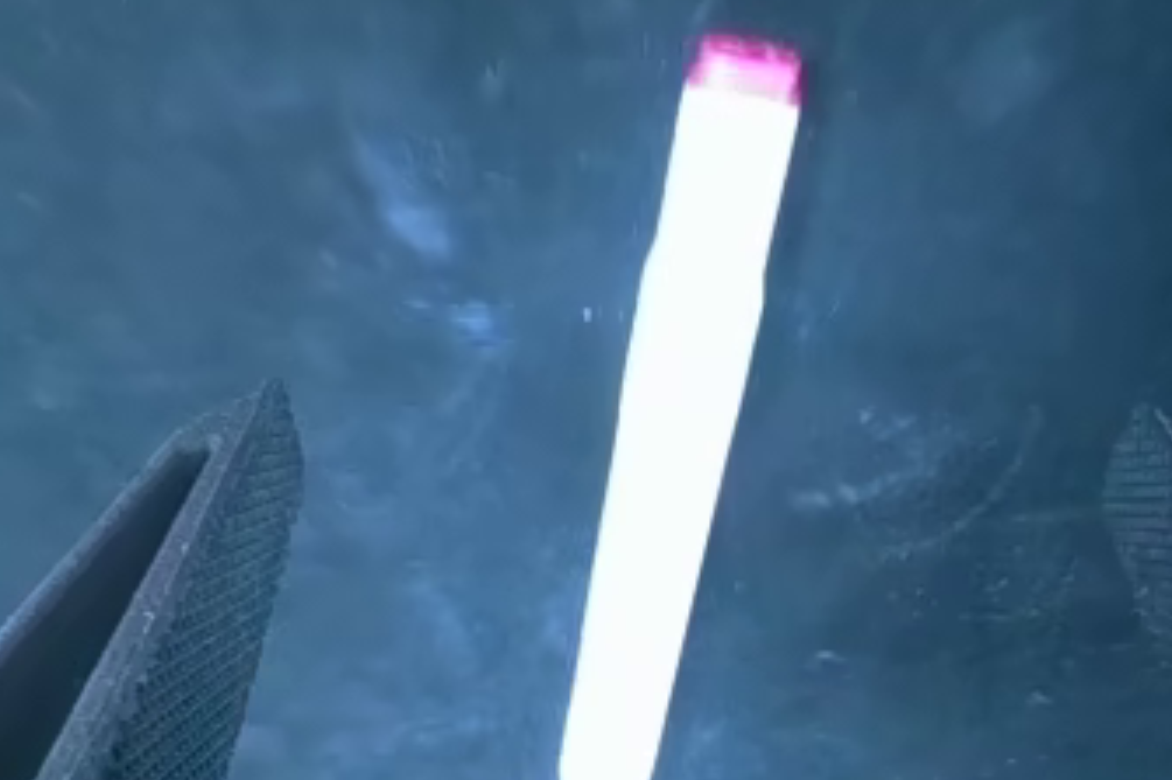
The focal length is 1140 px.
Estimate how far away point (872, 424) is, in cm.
17.2
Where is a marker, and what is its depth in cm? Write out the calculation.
Position in the image: (669, 452)
Edge pixels: (609, 456), (722, 480)
Size in pixels = √((722 - 609)² + (480 - 456)²) = 116 px
True size ≈ 1.7 cm
Distance from the camera = focal length × true size / size in pixels = 1140 × 1.7 / 116 = 16.7 cm
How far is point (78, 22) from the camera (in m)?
0.145
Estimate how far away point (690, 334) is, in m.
0.154
